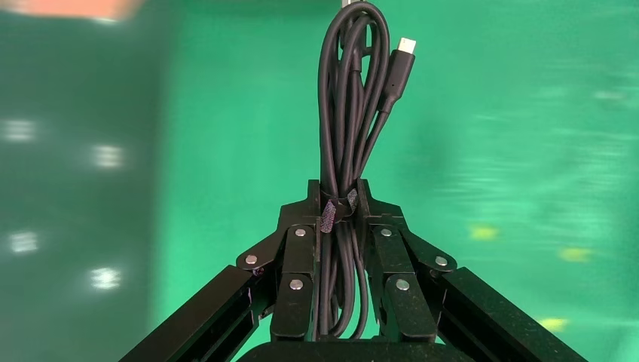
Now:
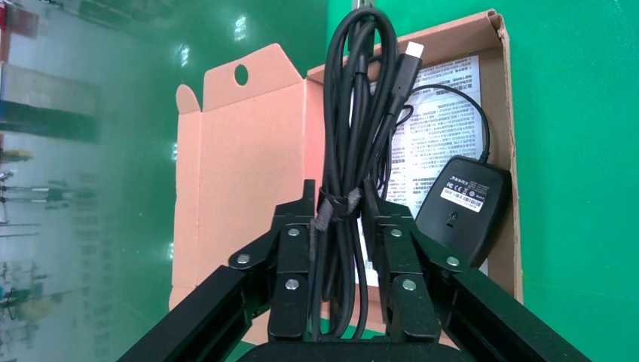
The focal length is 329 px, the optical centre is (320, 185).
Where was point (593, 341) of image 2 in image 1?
out of view
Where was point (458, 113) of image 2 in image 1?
out of view
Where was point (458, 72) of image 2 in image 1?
out of view
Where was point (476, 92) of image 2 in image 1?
out of view
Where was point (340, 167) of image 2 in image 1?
moved
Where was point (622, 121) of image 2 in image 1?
out of view
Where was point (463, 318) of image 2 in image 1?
on the gripper
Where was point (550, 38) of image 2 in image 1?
out of view
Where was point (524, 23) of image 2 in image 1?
out of view
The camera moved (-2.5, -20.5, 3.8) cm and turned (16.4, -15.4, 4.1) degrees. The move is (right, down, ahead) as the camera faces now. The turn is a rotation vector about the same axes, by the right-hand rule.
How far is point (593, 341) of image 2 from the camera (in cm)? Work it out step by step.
Same point in image 1: out of view, so can't triangulate
Depth ≈ 20.9 cm
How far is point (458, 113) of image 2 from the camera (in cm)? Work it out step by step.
Same point in image 1: out of view, so can't triangulate
Depth ≈ 25.1 cm
